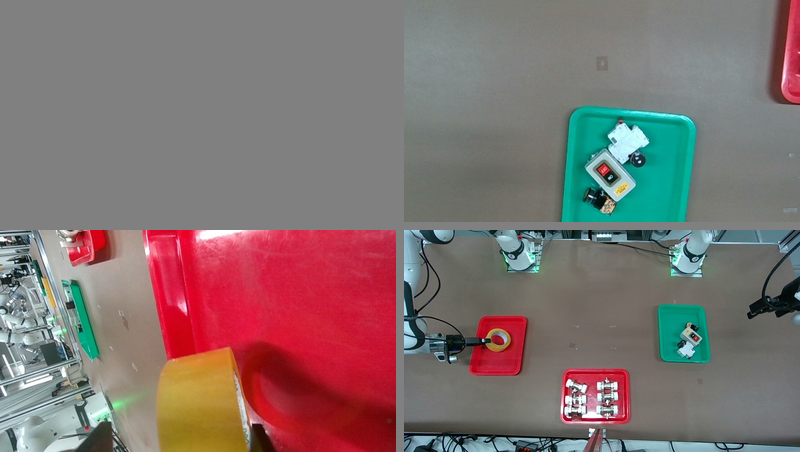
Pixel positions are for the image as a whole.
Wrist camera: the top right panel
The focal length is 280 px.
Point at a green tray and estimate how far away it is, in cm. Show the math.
Position in the image: (680, 165)
Edge pixels: (564, 180), (688, 191)
Span in the image = sqrt((688 - 564)^2 + (191 - 180)^2) = 124 px
Real span: about 26.4 cm
Depth = focal length * real span / span in the image = 280 * 26.4 / 124 = 59.6 cm
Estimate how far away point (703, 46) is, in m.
0.588
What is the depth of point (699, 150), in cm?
61.2
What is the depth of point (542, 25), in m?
0.578
